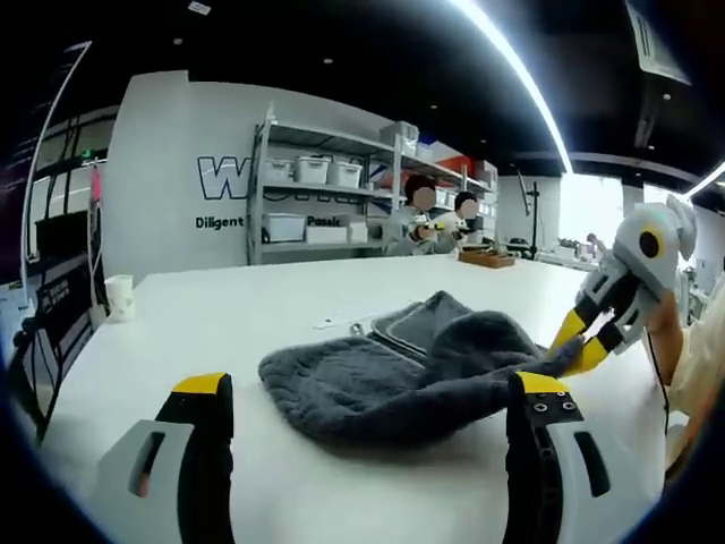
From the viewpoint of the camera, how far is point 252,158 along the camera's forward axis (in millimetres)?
2179

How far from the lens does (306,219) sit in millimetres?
2733

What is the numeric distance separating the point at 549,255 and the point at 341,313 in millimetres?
3126

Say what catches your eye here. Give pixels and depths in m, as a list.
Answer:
- grey towel [408,374]: 0.255 m
- white counter [283,306]: 0.488 m

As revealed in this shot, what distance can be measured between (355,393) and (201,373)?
195 mm

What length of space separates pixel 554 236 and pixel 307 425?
21.061 ft

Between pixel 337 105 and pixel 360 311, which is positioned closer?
pixel 360 311

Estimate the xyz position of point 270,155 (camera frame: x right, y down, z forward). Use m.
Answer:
(-1.069, -1.267, 2.269)

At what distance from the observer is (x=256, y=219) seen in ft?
5.92

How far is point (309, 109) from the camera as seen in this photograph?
2409 millimetres

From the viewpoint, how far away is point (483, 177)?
4652 millimetres

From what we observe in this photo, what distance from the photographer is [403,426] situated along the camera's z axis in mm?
155

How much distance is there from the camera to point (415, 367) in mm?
269

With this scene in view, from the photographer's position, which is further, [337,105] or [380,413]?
[337,105]

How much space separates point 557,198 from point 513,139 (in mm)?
2218

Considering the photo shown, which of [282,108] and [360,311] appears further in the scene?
[282,108]

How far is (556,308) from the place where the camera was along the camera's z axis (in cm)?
52.4

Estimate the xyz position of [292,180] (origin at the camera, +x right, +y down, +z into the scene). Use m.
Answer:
(-0.723, -0.876, 2.136)
